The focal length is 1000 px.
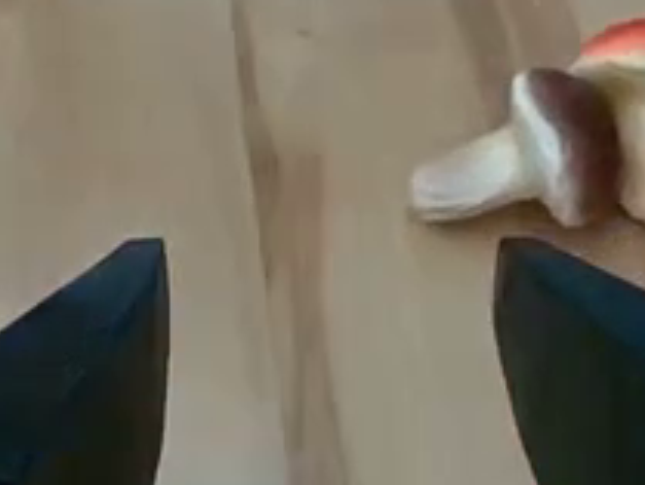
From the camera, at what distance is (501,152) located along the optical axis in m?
0.176

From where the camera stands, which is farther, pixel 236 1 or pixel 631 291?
pixel 236 1

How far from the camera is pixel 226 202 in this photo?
0.629 feet

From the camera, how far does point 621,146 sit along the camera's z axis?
0.574 feet

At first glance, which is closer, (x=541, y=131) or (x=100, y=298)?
(x=100, y=298)

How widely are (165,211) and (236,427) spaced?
4.5 cm

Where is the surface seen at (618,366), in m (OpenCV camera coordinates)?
(0.023, 0.009, 0.082)

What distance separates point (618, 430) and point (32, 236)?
0.134 meters

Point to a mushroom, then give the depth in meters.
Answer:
(597, 125), 0.170 meters

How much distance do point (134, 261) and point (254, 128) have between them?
0.104 m

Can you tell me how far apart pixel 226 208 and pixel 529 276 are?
98 mm

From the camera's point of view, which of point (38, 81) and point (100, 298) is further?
point (38, 81)

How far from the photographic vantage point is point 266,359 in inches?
6.89

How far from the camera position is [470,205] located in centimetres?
18.0

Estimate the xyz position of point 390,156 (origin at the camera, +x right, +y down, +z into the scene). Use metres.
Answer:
(0.013, -0.017, 0.195)

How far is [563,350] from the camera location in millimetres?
93

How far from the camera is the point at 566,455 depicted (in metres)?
0.094

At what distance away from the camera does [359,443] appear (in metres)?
0.167
